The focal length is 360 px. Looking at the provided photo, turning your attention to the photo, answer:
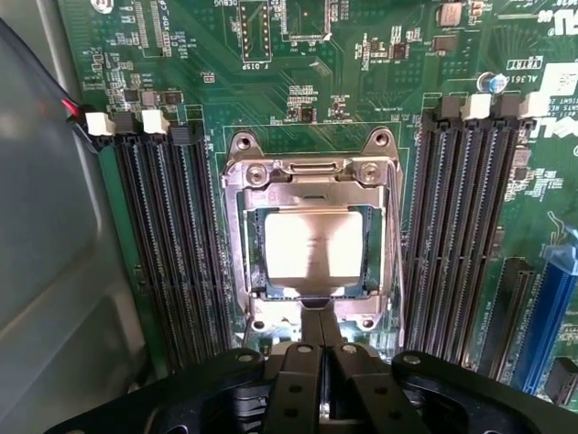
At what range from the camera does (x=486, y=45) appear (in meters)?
0.132

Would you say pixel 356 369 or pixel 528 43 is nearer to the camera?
pixel 356 369

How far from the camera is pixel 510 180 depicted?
15.3cm

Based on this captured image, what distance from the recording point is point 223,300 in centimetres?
17.9

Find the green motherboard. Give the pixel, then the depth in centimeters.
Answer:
(272, 71), 13.7 centimeters

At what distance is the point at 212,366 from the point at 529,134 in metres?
0.147

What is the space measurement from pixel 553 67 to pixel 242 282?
155mm

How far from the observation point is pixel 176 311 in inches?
7.15

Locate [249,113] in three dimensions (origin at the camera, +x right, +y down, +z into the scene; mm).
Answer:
(-16, -41, 144)

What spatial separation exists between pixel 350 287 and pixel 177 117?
0.106 meters

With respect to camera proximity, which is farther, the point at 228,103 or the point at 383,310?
the point at 383,310

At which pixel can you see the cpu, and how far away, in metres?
(313, 246), 0.158 metres

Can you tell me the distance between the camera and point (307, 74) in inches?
5.41

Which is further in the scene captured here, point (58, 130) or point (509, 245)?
point (509, 245)

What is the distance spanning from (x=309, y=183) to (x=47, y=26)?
4.34 inches

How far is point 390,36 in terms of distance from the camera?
0.131 metres

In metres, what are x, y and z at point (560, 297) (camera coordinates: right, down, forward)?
(0.126, 0.038, 0.165)

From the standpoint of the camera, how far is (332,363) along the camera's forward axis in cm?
10.7

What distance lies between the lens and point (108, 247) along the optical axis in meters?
0.163
